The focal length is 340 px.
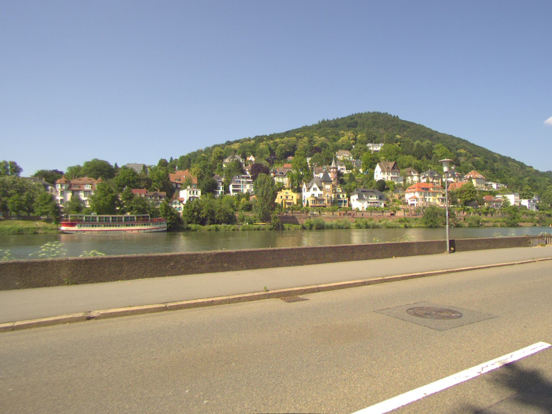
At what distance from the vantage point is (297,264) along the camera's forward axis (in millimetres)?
10698

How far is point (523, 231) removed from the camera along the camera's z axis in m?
18.9

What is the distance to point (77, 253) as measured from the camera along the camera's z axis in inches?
374

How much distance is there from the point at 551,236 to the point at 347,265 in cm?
1715

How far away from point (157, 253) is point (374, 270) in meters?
5.88

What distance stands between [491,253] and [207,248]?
38.1ft

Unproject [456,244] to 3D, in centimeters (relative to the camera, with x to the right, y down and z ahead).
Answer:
(830, 167, 1528)

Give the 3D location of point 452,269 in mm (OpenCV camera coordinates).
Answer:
(5441, 1844, 10196)

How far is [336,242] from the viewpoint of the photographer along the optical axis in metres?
12.1

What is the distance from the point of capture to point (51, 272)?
7888mm

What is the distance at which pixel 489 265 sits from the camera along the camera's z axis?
435 inches

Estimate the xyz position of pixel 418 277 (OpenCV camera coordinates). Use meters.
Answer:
(3.85, 1.83, 8.99)

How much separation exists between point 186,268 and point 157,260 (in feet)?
2.52

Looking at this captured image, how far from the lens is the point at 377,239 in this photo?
43.6ft

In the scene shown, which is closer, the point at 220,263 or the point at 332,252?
the point at 220,263

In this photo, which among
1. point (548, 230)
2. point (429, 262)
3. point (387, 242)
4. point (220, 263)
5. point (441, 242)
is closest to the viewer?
point (220, 263)

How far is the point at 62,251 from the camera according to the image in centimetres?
891

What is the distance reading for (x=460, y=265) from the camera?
10.5 meters

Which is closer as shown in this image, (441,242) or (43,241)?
(43,241)

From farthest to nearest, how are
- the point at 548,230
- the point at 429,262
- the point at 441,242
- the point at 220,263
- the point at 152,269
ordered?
1. the point at 548,230
2. the point at 441,242
3. the point at 429,262
4. the point at 220,263
5. the point at 152,269

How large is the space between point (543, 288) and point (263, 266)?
6.94 metres

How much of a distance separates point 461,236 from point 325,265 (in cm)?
857
